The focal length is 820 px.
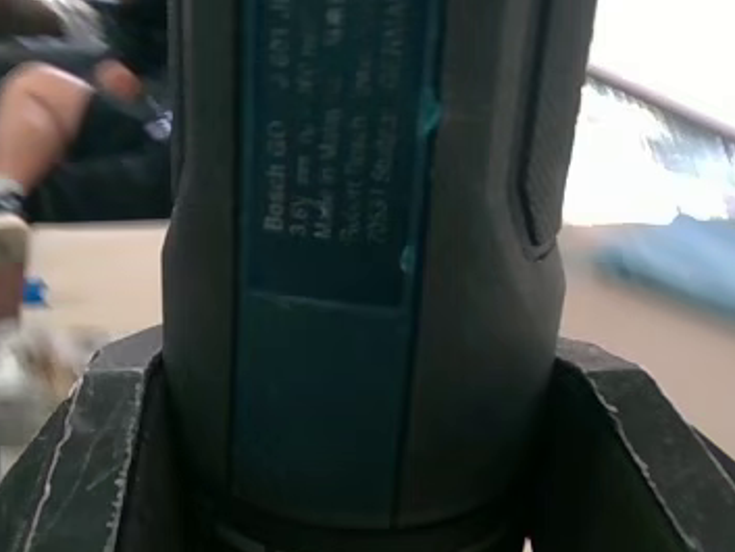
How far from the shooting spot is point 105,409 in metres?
0.071

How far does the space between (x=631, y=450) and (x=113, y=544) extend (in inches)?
1.61

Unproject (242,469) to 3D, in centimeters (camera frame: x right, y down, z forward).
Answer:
(-1.1, 1.7, 7.4)

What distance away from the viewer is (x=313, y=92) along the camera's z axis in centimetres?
6.0

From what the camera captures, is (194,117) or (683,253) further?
(683,253)

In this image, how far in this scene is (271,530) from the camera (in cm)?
7.6

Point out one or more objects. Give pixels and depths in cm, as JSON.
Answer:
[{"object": "electric screwdriver", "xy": [384, 159], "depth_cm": 6.1}]

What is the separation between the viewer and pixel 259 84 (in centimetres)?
6.0

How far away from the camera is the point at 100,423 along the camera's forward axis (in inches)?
2.72

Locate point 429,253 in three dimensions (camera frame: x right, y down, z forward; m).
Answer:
(0.005, -0.002, 0.063)

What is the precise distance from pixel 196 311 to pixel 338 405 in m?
0.014

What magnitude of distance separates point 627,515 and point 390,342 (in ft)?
0.077

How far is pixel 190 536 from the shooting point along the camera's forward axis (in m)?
0.084

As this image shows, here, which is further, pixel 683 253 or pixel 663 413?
pixel 683 253

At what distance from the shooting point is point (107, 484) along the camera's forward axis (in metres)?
0.062

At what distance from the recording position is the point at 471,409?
0.071 metres
